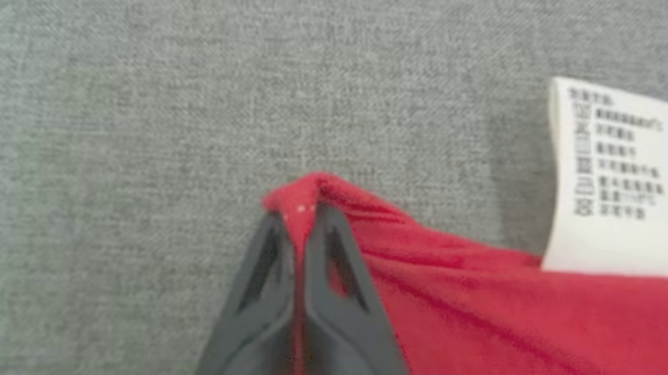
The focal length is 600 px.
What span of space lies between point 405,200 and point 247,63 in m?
0.04

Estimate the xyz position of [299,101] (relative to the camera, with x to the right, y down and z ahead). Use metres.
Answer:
(-0.007, -0.015, 0.105)

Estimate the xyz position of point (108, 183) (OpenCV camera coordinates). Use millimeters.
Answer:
(-37, -1, 95)

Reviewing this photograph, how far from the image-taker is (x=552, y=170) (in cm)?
10.8

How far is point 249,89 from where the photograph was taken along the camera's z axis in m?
0.10

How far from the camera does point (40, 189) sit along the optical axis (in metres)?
0.09

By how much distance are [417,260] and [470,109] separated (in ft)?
0.10

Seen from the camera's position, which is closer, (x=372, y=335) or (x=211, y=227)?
(x=372, y=335)

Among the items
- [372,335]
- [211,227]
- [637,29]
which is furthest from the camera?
[637,29]

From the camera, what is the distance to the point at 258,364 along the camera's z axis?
6.9 cm

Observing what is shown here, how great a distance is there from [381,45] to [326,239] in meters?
0.04

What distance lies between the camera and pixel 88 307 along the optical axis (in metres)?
0.09

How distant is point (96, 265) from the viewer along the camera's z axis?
9.0cm

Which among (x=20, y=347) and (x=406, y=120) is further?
(x=406, y=120)

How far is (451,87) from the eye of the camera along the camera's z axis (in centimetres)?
11.0

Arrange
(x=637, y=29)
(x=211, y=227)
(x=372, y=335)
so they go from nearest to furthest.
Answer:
(x=372, y=335) < (x=211, y=227) < (x=637, y=29)

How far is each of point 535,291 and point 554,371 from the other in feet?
0.04

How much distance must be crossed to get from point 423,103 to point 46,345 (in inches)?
2.89

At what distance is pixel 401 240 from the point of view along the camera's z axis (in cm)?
10.0

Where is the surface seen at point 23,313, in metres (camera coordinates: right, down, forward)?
(-0.047, 0.019, 0.087)

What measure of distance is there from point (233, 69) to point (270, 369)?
0.06 m

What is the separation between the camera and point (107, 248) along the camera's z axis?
0.300 ft
